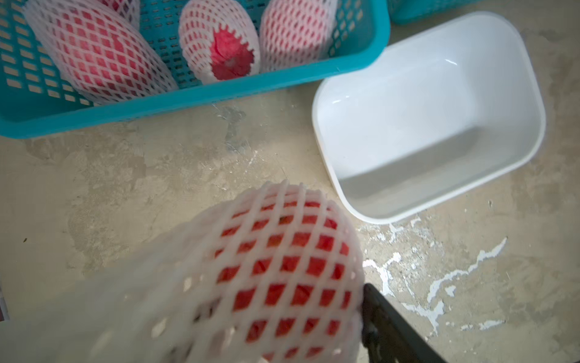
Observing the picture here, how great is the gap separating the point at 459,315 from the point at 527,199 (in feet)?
0.603

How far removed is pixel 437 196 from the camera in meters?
0.226

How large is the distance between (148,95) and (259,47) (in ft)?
0.436

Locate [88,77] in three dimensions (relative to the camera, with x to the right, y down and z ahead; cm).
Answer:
(-19.5, -9.4, 19.5)

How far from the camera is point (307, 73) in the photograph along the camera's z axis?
0.172 metres

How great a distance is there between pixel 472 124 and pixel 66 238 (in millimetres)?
571

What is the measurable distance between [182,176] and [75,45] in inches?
5.98

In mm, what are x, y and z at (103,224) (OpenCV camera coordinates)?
(-248, 53, 272)

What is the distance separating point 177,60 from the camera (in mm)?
269

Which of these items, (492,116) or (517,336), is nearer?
(492,116)

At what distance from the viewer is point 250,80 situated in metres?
0.171

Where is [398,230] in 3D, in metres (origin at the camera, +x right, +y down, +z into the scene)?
(0.152, 0.065, 0.290)

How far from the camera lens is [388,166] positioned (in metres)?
0.284

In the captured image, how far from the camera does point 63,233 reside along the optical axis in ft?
0.886

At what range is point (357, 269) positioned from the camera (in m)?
0.086

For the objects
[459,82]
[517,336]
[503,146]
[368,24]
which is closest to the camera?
[368,24]

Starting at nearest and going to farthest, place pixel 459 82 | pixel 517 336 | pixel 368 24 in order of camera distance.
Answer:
pixel 368 24, pixel 459 82, pixel 517 336

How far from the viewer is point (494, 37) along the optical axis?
0.230 m

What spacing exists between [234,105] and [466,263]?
0.386m

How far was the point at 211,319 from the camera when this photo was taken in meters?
0.063

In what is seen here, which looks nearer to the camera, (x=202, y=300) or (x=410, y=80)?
(x=202, y=300)

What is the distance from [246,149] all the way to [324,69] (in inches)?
5.73

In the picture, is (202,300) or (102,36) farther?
(102,36)
